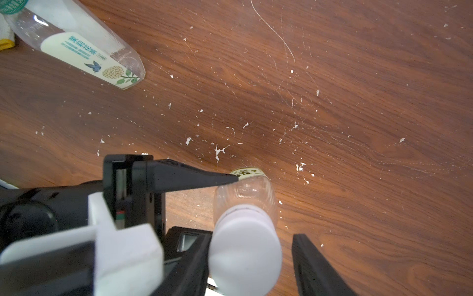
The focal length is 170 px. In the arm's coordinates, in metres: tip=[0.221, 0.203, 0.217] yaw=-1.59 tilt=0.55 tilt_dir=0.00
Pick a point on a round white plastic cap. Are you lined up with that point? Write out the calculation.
Round white plastic cap: at (245, 256)
Going straight down, the gripper lands at: (245, 243)
Offset right in the image: about 0.000 m
Offset up in the image: about -0.002 m
Image right, in the arm's axes = (cos(yaw), sin(yaw)) = (cos(-1.59), sin(-1.59)) = (-0.019, -1.000)
Image up, in the arm's axes = (-sin(yaw), cos(yaw)) = (1.000, -0.019)
Move = offset right * image right + offset up * image up = 0.000 * (-0.019, -1.000) + (-0.002) * (1.000, -0.019) = (-0.002, 0.000) m
Goal = tip + move = (0.221, 0.203) + (-0.002, 0.000) = (0.219, 0.203) m
Length of the move = sqrt((-0.002)^2 + 0.000^2) = 0.002 m
Lined up (within 0.02 m)? 0.002 < 0.02, so yes
